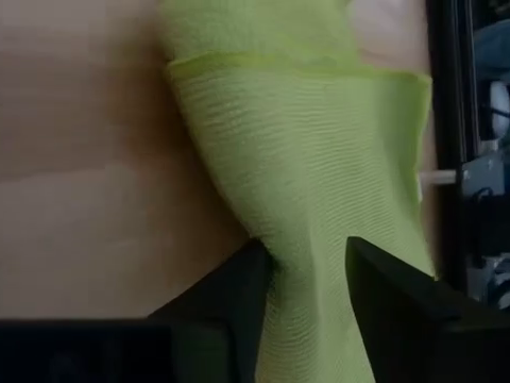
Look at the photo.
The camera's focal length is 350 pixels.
> What horizontal-and-vertical displacement aligns the gripper with the lime green towel at <307, 255>?
left: 0.000 metres, then down: 0.002 metres
